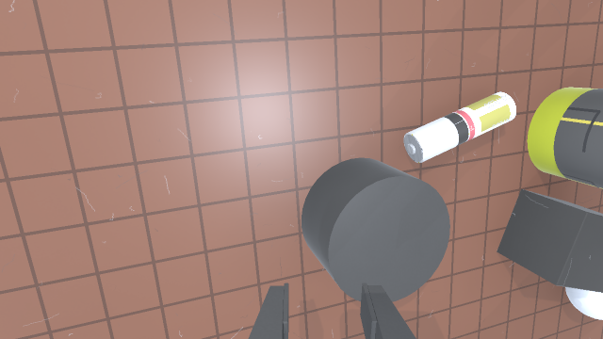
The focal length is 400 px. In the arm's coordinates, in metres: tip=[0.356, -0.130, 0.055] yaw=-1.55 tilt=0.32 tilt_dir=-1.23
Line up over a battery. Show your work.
Battery: pixel (459, 126)
Where the gripper would land: (291, 248)
Offset right in the image ≈ 0.071 m
Offset up in the image ≈ 0.053 m
Image right, in the arm's axes = (cos(yaw), sin(yaw)) = (cos(-1.55), sin(-1.55)) = (0.021, -1.000)
Image up, in the arm's axes = (-sin(yaw), cos(yaw)) = (1.000, 0.021)
Move = offset right * image right + offset up * image up = 0.071 * (0.021, -1.000) + 0.053 * (1.000, 0.021) = (0.054, -0.070) m
New position = tip + move = (0.356, -0.130) + (0.054, -0.070) = (0.410, -0.200) m
Distance to move = sqrt(0.054^2 + (-0.070)^2) = 0.088 m
Lined up before the move (within 0.02 m)? 0.088 >= 0.02, so no
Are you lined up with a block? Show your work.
Block: pixel (556, 241)
Where the gripper would land: (291, 248)
Offset right in the image ≈ 0.120 m
Offset up in the image ≈ -0.001 m
Image right, in the arm's axes = (cos(yaw), sin(yaw)) = (cos(-1.55), sin(-1.55)) = (0.021, -1.000)
Image up, in the arm's axes = (-sin(yaw), cos(yaw)) = (1.000, 0.021)
Move = offset right * image right + offset up * image up = 0.120 * (0.021, -1.000) + (-0.001) * (1.000, 0.021) = (0.002, -0.120) m
New position = tip + move = (0.356, -0.130) + (0.002, -0.120) = (0.358, -0.250) m
Distance to move = sqrt(0.002^2 + (-0.120)^2) = 0.120 m
Lined up (within 0.02 m)? 0.120 >= 0.02, so no
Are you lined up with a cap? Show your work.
Cap: pixel (375, 227)
Where the gripper would land: (291, 248)
Offset right in the image ≈ 0.022 m
Offset up in the image ≈ 0.020 m
Image right, in the arm's axes = (cos(yaw), sin(yaw)) = (cos(-1.55), sin(-1.55)) = (0.021, -1.000)
Image up, in the arm's axes = (-sin(yaw), cos(yaw)) = (1.000, 0.021)
Move = offset right * image right + offset up * image up = 0.022 * (0.021, -1.000) + 0.020 * (1.000, 0.021) = (0.020, -0.022) m
New position = tip + move = (0.356, -0.130) + (0.020, -0.022) = (0.376, -0.152) m
Distance to move = sqrt(0.020^2 + (-0.022)^2) = 0.030 m
Lined up (within 0.02 m)? 0.030 >= 0.02, so no
